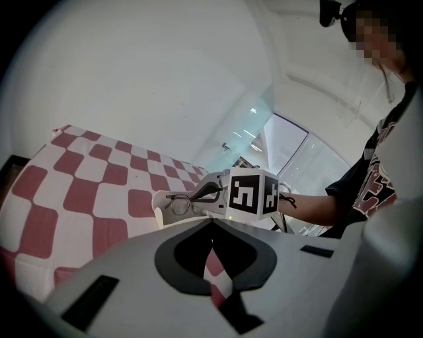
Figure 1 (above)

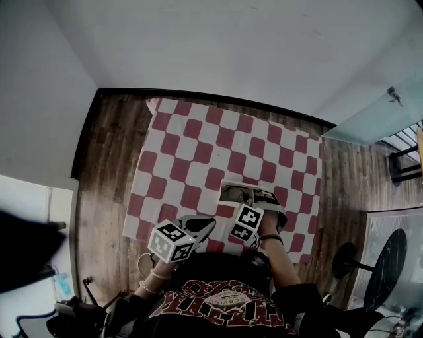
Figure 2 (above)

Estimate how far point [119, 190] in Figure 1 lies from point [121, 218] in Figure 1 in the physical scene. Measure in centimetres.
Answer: About 7 cm
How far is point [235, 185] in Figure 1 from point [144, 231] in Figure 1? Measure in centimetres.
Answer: About 20 cm
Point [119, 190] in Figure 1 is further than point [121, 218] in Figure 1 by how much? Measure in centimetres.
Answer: About 4 cm
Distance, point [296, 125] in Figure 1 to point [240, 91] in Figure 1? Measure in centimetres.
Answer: About 145 cm
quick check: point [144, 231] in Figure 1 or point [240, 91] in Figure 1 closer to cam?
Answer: Point [144, 231] in Figure 1
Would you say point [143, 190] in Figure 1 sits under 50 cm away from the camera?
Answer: Yes
